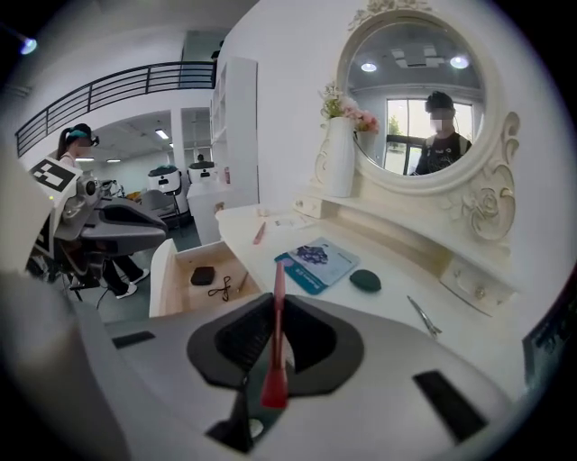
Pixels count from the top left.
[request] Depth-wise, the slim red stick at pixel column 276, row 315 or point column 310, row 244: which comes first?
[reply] The nearer one is the slim red stick at pixel column 276, row 315.
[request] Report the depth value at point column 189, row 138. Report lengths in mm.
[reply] The camera is 2544 mm from point column 189, row 138.
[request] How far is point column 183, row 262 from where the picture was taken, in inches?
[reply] 15.5 in.
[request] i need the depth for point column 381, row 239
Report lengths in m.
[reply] Close to 0.338 m.
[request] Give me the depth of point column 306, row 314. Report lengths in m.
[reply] About 0.077 m from the camera.
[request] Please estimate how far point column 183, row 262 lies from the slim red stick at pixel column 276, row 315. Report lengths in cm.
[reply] It comes to 43.9 cm.
